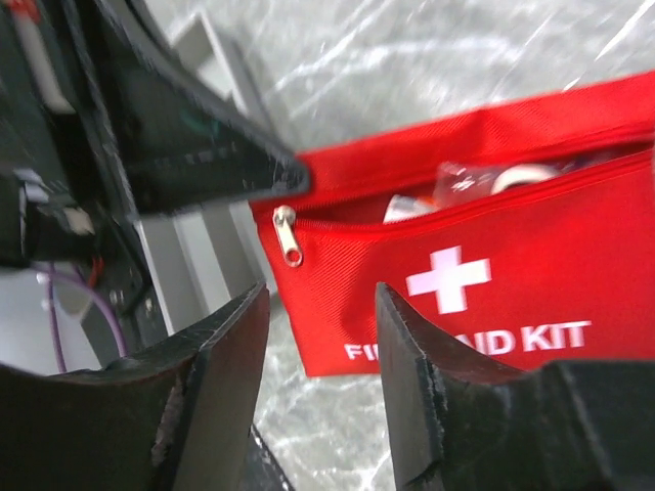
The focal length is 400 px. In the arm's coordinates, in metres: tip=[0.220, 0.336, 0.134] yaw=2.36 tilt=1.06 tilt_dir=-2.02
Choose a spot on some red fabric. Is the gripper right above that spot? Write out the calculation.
Red fabric: pixel (556, 280)
Spot straight below the gripper: (425, 288)
Gap right in the image: about 0.074 m
Gap up in the image: about 0.005 m
Image right, in the arm's axes = (cos(yaw), sin(yaw)) = (cos(2.36), sin(2.36)) = (-0.710, 0.704)
Image up, in the arm's axes = (-sin(yaw), cos(yaw)) = (-0.704, -0.710)
Move = gap right * image right + gap up * image up = 0.074 * (-0.710, 0.704) + 0.005 * (-0.704, -0.710) = (-0.056, 0.049) m
Target = tip + move = (0.220, 0.336) + (-0.056, 0.049) = (0.164, 0.385) m
Length of the move = sqrt((-0.056)^2 + 0.049^2) = 0.074 m
Lined up (within 0.02 m)? 0.074 >= 0.02, so no
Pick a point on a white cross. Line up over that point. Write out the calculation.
White cross: pixel (448, 276)
Spot straight below the gripper: (425, 288)
Gap right in the image: about 0.032 m
Gap up in the image: about 0.006 m
Image right, in the arm's axes = (cos(yaw), sin(yaw)) = (cos(2.36), sin(2.36)) = (-0.710, 0.704)
Image up, in the arm's axes = (-sin(yaw), cos(yaw)) = (-0.704, -0.710)
Move = gap right * image right + gap up * image up = 0.032 * (-0.710, 0.704) + 0.006 * (-0.704, -0.710) = (-0.027, 0.018) m
Target = tip + move = (0.220, 0.336) + (-0.027, 0.018) = (0.193, 0.354) m
Length of the move = sqrt((-0.027)^2 + 0.018^2) = 0.032 m
Lined up before the move (within 0.02 m)? 0.032 >= 0.02, so no
